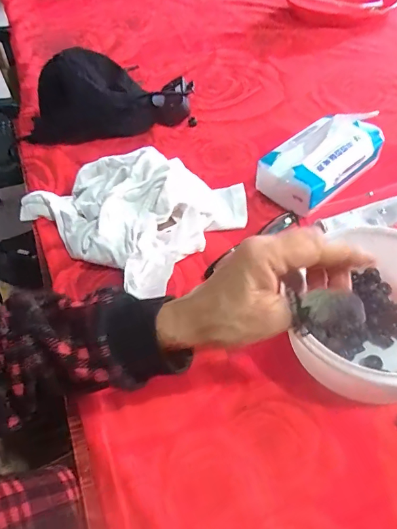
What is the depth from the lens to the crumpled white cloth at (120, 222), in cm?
54.1
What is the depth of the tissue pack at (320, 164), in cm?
54.6
